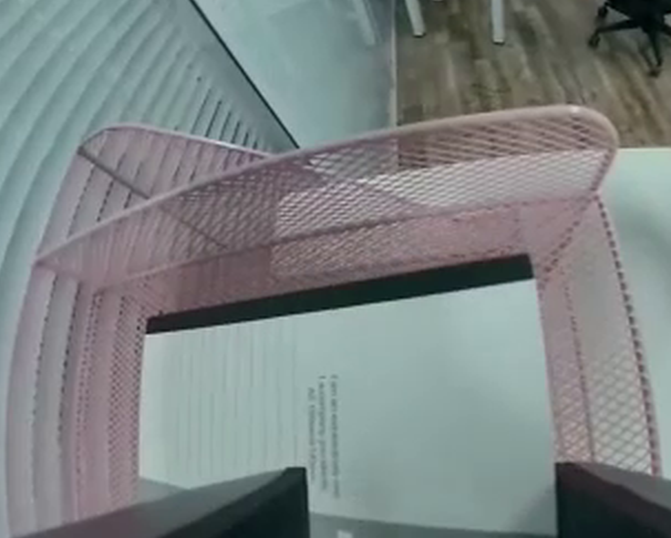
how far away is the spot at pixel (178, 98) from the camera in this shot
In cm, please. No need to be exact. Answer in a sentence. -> The distance between the lens and the spot at pixel (178, 98) is 38 centimetres.
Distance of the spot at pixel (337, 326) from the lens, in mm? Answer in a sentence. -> The camera is separated from the spot at pixel (337, 326) by 129 millimetres.
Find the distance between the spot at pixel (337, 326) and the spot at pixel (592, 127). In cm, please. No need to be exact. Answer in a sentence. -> The actual distance between the spot at pixel (337, 326) and the spot at pixel (592, 127) is close to 12 centimetres.
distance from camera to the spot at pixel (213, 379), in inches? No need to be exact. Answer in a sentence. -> The z-distance from the camera to the spot at pixel (213, 379) is 6 inches.
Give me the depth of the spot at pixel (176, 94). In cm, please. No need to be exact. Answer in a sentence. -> The spot at pixel (176, 94) has a depth from the camera of 38 centimetres.
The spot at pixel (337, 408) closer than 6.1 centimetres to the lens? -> no
